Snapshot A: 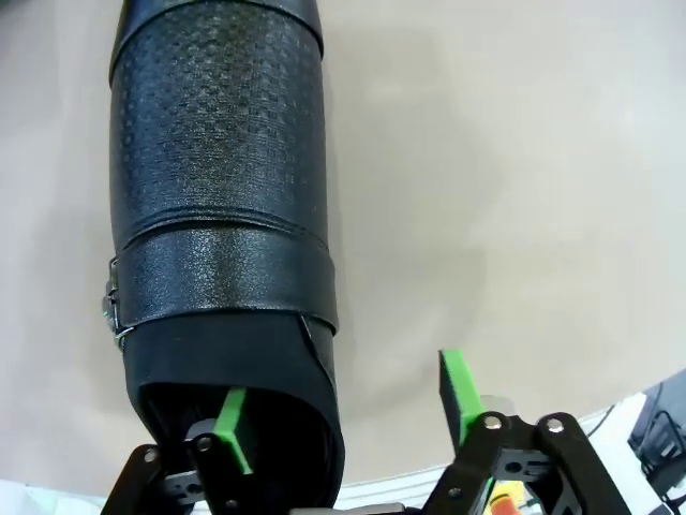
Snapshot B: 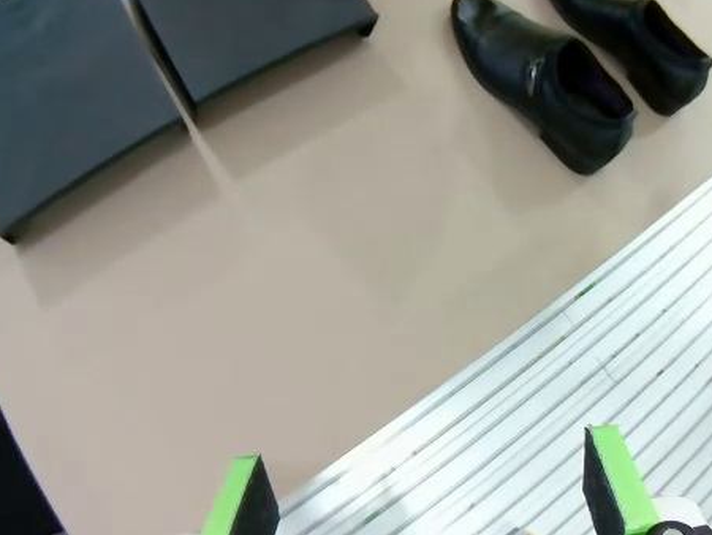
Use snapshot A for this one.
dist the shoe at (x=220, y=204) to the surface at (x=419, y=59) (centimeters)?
11.1
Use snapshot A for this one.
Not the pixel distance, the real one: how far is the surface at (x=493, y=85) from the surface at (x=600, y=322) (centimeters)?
17.7
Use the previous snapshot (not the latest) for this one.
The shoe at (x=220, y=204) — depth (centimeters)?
10.1
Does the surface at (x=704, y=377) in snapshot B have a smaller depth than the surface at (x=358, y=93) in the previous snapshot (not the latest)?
No
